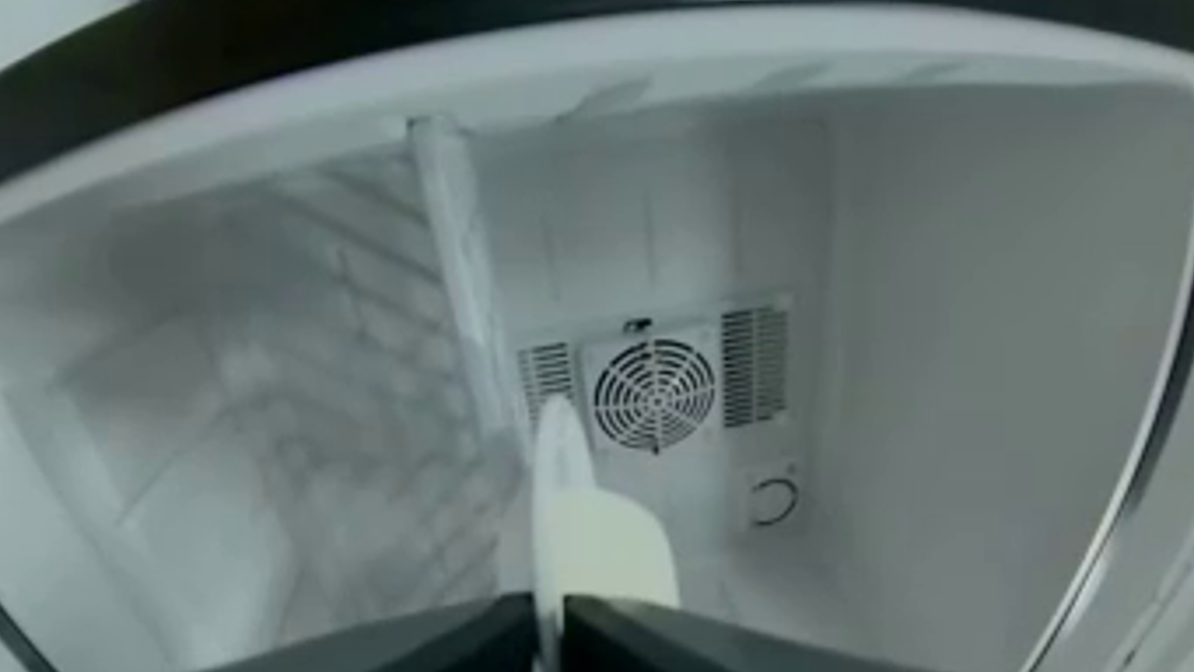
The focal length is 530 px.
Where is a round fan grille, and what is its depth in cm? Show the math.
Pixel: (653, 393)
Endpoints: (593, 395), (712, 395)
Apparent size = 712 − 593 = 119 px
True size ≈ 7.8 cm
Depth = focal length × true size / apparent size = 530 × 7.8 / 119 = 34.7 cm
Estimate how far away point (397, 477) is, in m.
0.347
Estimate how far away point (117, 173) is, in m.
0.078
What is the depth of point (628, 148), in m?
0.283
